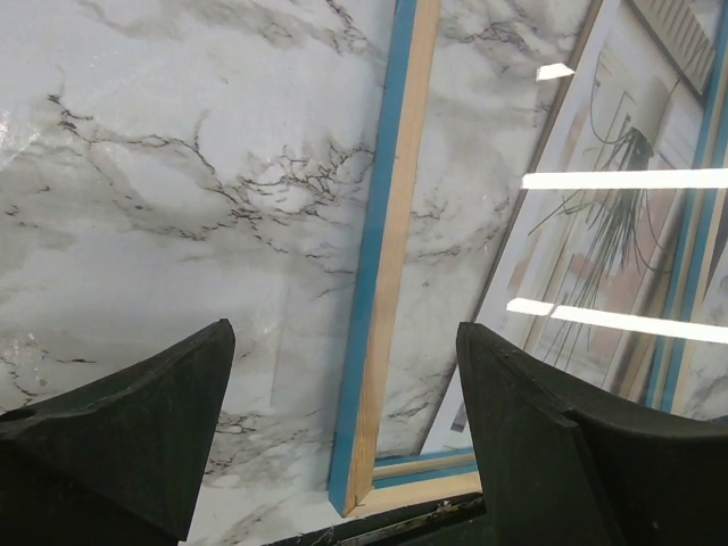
camera to point x=400, y=504 distance pls
Roughly is fine. Don't use digits. -> twenty-six centimetres
How much distance lies between point x=437, y=489 and point x=400, y=504, point to point? Roughly is fine. Don't use digits. -> three centimetres
what depth is point x=587, y=96 at
Roughly is fine. Don't use digits. -> thirty-one centimetres
Distance, point x=353, y=372 to point x=250, y=342? Roughly is fine. Don't use digits. -> six centimetres
